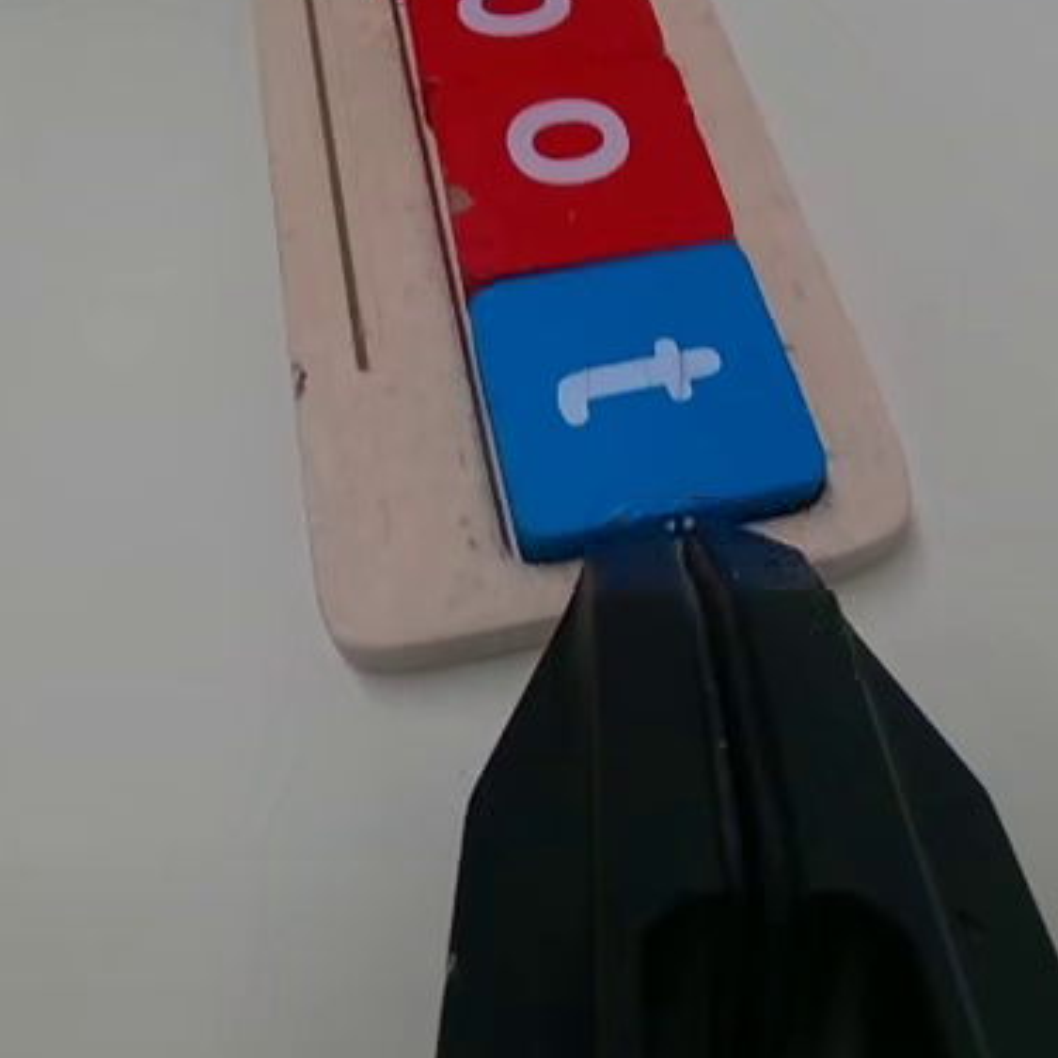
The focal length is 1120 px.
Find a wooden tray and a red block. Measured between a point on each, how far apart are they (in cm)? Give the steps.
Wooden tray: at (418, 574), depth ≈ 12.0 cm
Red block: at (574, 165), depth ≈ 13.7 cm
Gap across the image ≈ 5.1 cm
Depth gap = 13.7 - 12.0 = 1.7 cm
Straight-line distance = sqrt(gap across the image^2 + depth gap^2) = sqrt(5.1^2 + 1.7^2) = 5.4 cm
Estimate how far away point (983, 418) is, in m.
0.13
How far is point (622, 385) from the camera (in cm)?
12.2
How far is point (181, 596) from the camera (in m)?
0.12
